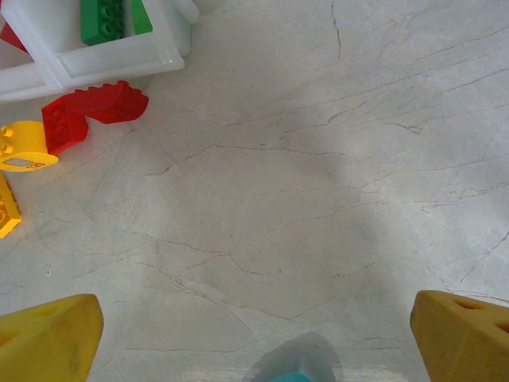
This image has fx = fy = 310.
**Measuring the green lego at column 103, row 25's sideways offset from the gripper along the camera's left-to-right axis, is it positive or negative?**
negative

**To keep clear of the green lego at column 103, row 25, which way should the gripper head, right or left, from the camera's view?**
right

